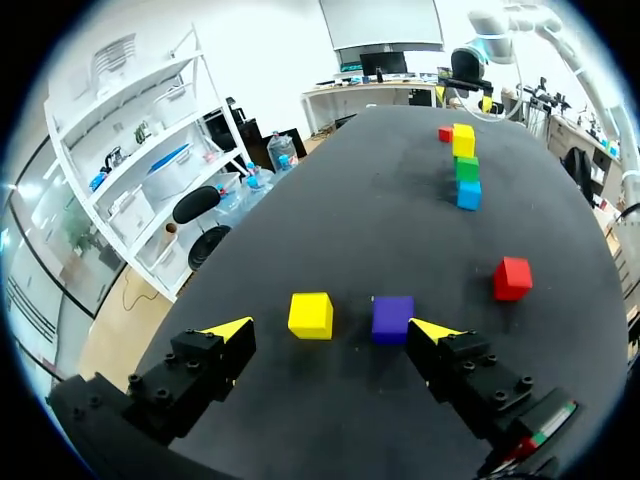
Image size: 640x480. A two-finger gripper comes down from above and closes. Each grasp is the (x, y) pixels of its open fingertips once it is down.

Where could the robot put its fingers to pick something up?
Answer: [[297, 288], [337, 359]]

